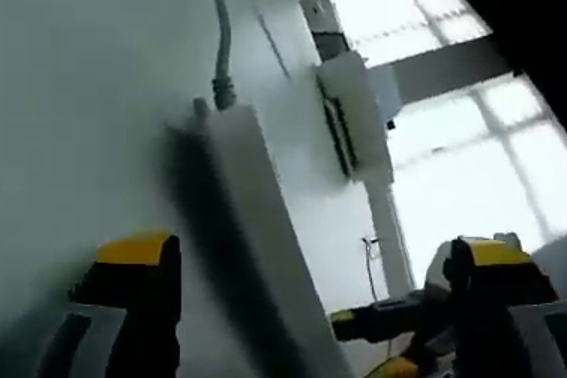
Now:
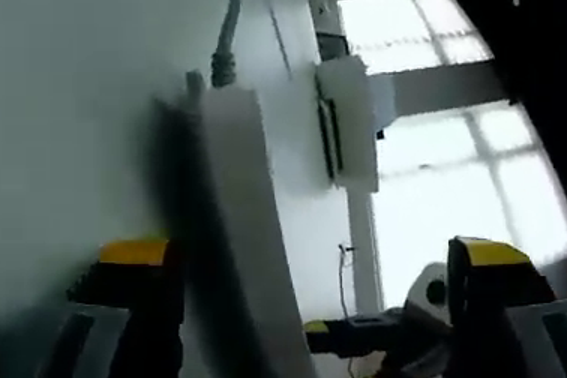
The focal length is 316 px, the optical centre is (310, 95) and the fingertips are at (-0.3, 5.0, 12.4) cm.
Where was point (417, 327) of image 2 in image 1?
[436, 305]
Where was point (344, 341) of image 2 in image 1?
[371, 326]
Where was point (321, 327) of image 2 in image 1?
[348, 315]
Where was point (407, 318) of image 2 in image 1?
[427, 298]
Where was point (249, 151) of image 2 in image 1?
[256, 164]
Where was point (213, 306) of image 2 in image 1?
[244, 306]
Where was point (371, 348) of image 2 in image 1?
[399, 330]
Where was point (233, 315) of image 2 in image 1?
[262, 312]
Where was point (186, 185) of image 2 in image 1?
[205, 197]
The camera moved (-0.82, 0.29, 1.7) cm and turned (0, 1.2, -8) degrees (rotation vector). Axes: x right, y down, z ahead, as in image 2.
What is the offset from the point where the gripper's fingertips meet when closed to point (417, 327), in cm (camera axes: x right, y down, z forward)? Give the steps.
Same point in image 1: (436, 305)
Lens distortion: too large to triangulate
Estimated depth ≈ 20.6 cm
Right of the camera ≈ 9.2 cm
Down from the camera ≈ 20.0 cm
From the fingertips = (right, down, depth) − fingertips = (9.2, 20.0, 20.6) − (-0.3, 5.0, 12.4) = (9.5, 15.0, 8.2) cm
Between the fingers? no
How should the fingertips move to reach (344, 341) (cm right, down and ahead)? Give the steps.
Same point in image 1: (371, 326)
Lens distortion: too large to triangulate
Estimated depth ≈ 20.3 cm
Right of the camera ≈ 2.8 cm
Down from the camera ≈ 20.5 cm
From the fingertips = (right, down, depth) − fingertips = (2.8, 20.5, 20.3) − (-0.3, 5.0, 12.4) = (3.1, 15.5, 7.9) cm
Between the fingers? no
